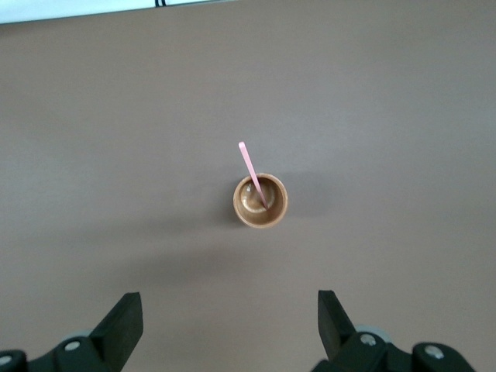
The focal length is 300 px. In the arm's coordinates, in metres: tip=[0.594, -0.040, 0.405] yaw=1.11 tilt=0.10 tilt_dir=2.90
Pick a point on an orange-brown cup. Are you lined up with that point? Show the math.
Orange-brown cup: pixel (253, 204)
Spot straight below the gripper: (245, 222)
Offset right in the picture ≈ 0.013 m
Offset up in the picture ≈ 0.019 m
Picture right, in the arm's axes = (cos(yaw), sin(yaw)) = (cos(1.11), sin(1.11)) = (0.445, 0.896)
Picture up, in the arm's axes = (-sin(yaw), cos(yaw)) = (-0.896, 0.445)
Move = offset right × picture right + offset up × picture up = 0.013 × (0.445, 0.896) + 0.019 × (-0.896, 0.445) = (-0.011, 0.020) m
Target = tip + move = (0.594, -0.040) + (-0.011, 0.020) = (0.583, -0.020) m
Distance to move = √((-0.011)² + 0.020²) = 0.023 m
Lined up (within 0.02 m)? 0.023 ≥ 0.02, so no
